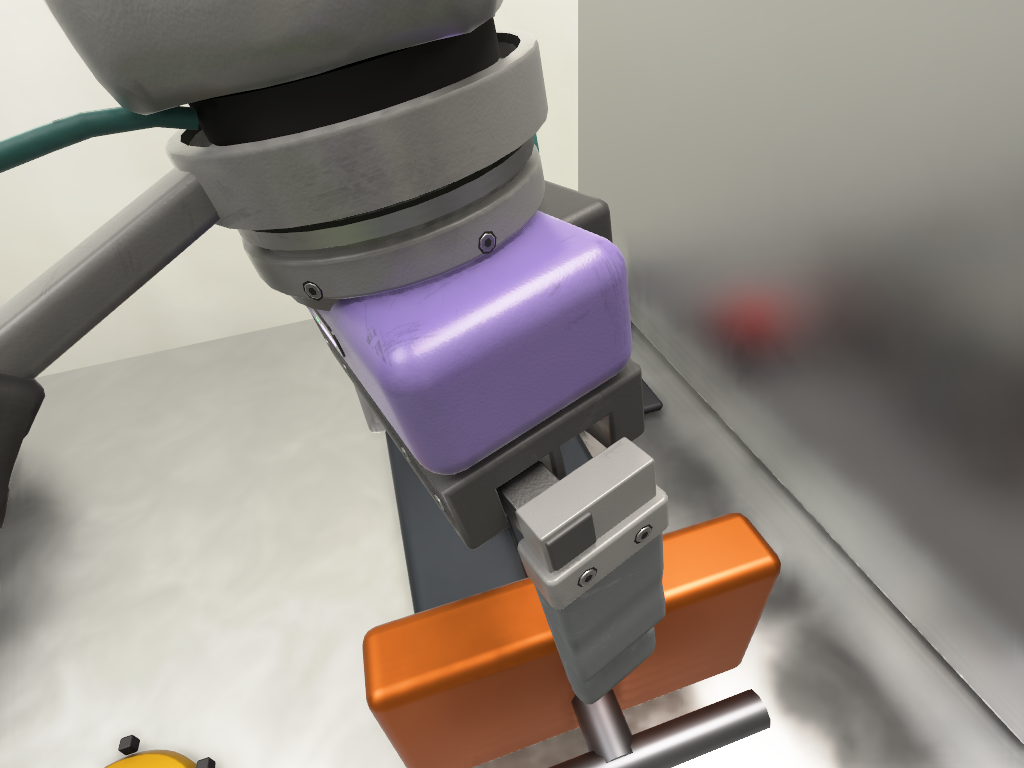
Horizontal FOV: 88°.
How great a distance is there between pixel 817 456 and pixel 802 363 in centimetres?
6.2

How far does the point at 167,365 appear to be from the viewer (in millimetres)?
583

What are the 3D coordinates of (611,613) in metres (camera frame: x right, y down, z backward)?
(0.023, 0.054, -0.124)

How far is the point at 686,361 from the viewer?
47.7cm

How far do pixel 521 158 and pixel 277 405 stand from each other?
0.479 m

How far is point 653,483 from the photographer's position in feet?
0.352

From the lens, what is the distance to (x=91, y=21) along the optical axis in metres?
0.067

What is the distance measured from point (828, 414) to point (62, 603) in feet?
1.709

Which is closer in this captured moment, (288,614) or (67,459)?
(288,614)

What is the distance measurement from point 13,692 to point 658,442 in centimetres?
45.7

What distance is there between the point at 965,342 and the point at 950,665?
18.1 cm

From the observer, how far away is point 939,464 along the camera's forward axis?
26.2 centimetres

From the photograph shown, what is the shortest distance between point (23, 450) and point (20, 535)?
0.392ft

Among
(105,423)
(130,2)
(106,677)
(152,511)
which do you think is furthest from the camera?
(105,423)

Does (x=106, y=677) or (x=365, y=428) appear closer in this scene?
(x=106, y=677)

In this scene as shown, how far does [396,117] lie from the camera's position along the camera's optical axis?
73 mm

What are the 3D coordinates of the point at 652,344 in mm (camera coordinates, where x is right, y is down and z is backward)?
(144, -40, -542)

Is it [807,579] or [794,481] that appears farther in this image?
[794,481]

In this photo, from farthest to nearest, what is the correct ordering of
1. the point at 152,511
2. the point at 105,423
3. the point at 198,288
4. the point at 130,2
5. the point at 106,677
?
the point at 198,288
the point at 105,423
the point at 152,511
the point at 106,677
the point at 130,2

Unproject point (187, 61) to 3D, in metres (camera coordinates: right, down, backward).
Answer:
(-0.043, -0.043, -0.070)

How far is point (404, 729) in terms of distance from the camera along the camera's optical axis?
7.33 inches

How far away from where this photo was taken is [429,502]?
34.8 centimetres

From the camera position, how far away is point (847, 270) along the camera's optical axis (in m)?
0.287
